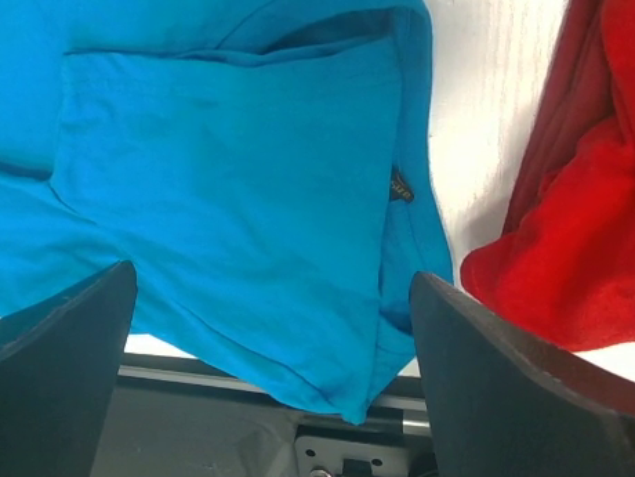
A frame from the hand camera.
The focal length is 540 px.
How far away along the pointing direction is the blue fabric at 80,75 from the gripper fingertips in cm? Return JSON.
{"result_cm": 13.0}
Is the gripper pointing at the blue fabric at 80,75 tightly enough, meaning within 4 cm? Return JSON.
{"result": false}
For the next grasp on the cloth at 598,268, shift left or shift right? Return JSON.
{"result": "right"}
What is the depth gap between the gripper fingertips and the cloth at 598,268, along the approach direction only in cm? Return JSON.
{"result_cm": 2.8}
